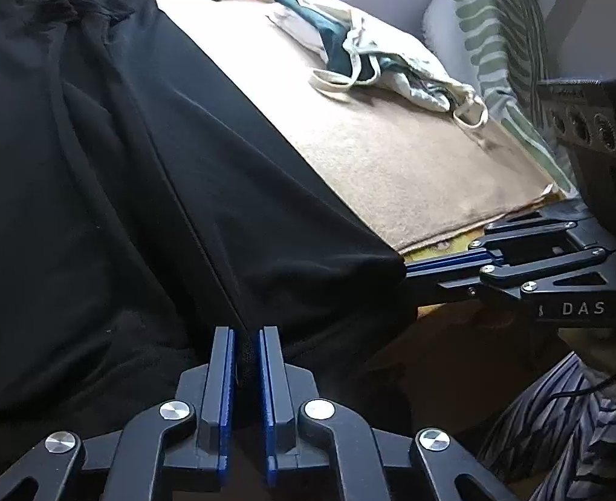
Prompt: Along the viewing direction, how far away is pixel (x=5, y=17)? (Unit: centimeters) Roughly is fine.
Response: About 21 cm from the camera.

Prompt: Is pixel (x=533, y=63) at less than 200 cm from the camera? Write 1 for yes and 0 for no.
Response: 1

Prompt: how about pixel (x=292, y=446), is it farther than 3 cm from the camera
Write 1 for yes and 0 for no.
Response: 1

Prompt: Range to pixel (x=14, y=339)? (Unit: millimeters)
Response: Estimated at 91 mm.

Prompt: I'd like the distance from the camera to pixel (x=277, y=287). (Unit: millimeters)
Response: 150 mm.

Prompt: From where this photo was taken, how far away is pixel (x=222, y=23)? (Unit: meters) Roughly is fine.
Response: 0.36 m from the camera.

